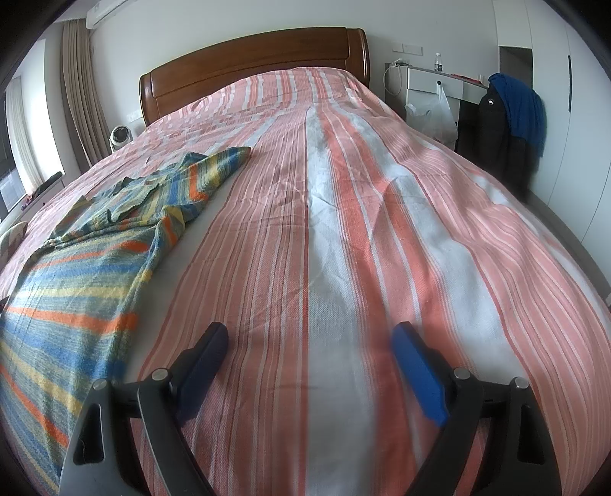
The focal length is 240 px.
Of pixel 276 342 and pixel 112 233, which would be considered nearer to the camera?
pixel 276 342

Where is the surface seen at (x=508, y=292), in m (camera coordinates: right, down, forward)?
(0.115, 0.018, 0.098)

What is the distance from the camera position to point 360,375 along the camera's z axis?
83mm

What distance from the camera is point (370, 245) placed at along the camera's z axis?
139mm

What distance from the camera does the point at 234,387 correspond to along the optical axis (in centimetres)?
8.1

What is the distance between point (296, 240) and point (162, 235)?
0.096 m

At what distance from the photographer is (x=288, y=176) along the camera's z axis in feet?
0.710

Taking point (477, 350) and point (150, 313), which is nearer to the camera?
point (477, 350)

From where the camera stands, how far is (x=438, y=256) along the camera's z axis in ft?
0.416

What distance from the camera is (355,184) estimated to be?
189 millimetres

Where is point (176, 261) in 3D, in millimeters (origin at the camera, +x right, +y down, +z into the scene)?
(-86, 1, 137)

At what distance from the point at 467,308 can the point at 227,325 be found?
0.119 metres

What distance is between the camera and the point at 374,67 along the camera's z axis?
1.219 meters

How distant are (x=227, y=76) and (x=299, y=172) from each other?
5.262ft

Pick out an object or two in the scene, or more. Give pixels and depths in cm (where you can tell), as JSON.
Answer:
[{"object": "sweater", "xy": [80, 263]}, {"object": "headboard", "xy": [248, 64], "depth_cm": 113.4}]

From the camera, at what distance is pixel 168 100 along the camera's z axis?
125.0cm

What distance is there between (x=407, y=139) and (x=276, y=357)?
33.2 cm

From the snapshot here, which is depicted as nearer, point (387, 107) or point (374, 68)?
point (387, 107)
